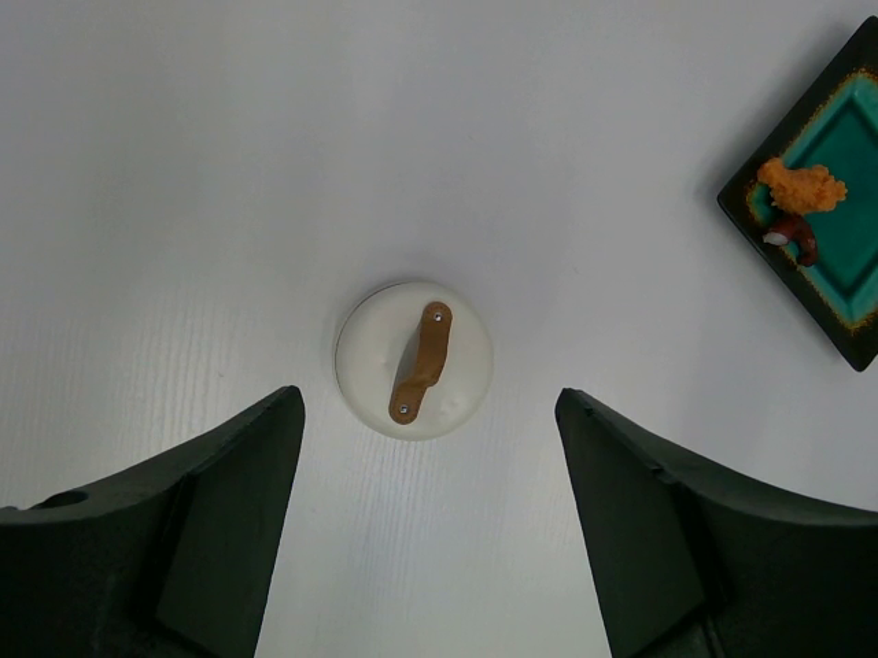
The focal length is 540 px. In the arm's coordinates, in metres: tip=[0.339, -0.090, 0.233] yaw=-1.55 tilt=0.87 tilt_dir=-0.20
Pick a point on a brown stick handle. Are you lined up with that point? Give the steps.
Brown stick handle: pixel (434, 332)
Spot straight below the gripper: (359, 354)
Gap right in the image ≈ 0.046 m
Gap up in the image ≈ 0.015 m
Image right, in the arm's axes = (cos(yaw), sin(yaw)) = (cos(-1.55), sin(-1.55)) = (0.021, -1.000)
Image up, in the arm's axes = (-sin(yaw), cos(yaw)) = (1.000, 0.021)
Move = gap right × image right + gap up × image up = 0.046 × (0.021, -1.000) + 0.015 × (1.000, 0.021) = (0.016, -0.046) m
Target = tip + move = (0.339, -0.090) + (0.016, -0.046) = (0.355, -0.136) m
Length of the move = √(0.016² + (-0.046)²) = 0.049 m
Lined up (within 0.02 m)? 0.049 ≥ 0.02, so no
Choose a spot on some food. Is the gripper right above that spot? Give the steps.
Food: pixel (800, 191)
Spot straight below the gripper: (359, 354)
Gap right in the image ≈ 0.327 m
Gap up in the image ≈ 0.124 m
Image right, in the arm's axes = (cos(yaw), sin(yaw)) = (cos(-1.55), sin(-1.55)) = (0.021, -1.000)
Image up, in the arm's axes = (-sin(yaw), cos(yaw)) = (1.000, 0.021)
Move = gap right × image right + gap up × image up = 0.327 × (0.021, -1.000) + 0.124 × (1.000, 0.021) = (0.131, -0.324) m
Target = tip + move = (0.339, -0.090) + (0.131, -0.324) = (0.470, -0.414) m
Length of the move = √(0.131² + (-0.324)²) = 0.349 m
Lined up (within 0.02 m)? 0.349 ≥ 0.02, so no
